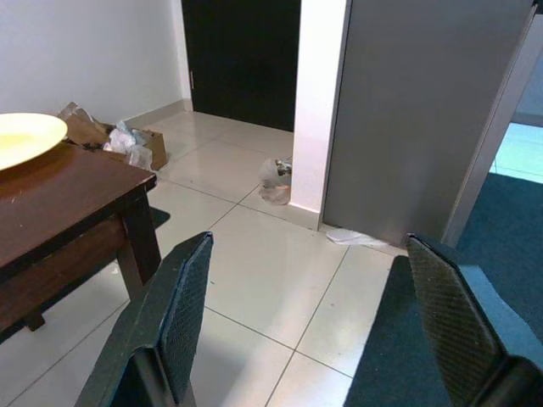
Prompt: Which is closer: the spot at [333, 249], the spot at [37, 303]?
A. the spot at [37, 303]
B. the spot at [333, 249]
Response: A. the spot at [37, 303]

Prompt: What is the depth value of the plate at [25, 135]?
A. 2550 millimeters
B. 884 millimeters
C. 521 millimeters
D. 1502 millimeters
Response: C. 521 millimeters

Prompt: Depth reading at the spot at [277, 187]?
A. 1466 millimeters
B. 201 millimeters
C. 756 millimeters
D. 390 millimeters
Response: A. 1466 millimeters

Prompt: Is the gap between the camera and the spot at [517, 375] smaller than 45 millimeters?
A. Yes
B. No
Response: B. No

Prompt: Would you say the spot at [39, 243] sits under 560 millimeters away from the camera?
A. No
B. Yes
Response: B. Yes

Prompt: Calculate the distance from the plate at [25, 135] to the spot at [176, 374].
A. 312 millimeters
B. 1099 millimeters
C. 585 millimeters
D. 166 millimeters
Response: C. 585 millimeters

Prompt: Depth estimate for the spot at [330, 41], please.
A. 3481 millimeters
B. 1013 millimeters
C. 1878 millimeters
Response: B. 1013 millimeters

